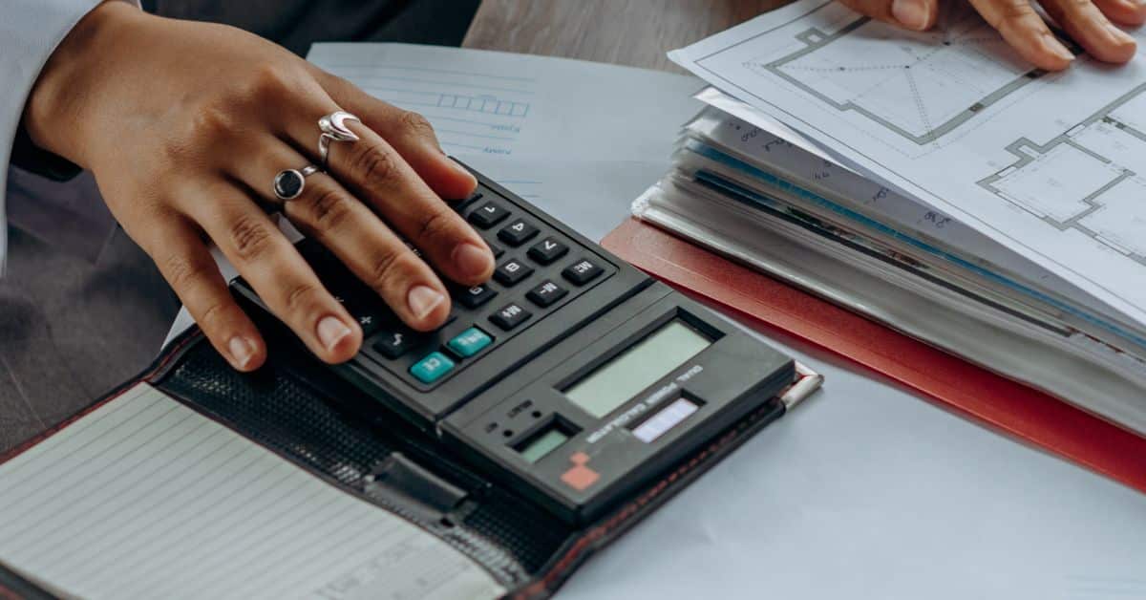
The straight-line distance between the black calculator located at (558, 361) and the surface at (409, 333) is 4cm.
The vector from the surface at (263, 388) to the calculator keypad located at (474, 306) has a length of 6cm.
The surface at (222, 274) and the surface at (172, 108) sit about 6cm from each other.
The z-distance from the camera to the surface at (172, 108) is 53cm.
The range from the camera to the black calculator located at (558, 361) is 46cm.
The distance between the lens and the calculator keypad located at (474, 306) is 47cm.
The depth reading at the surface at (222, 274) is 50cm.
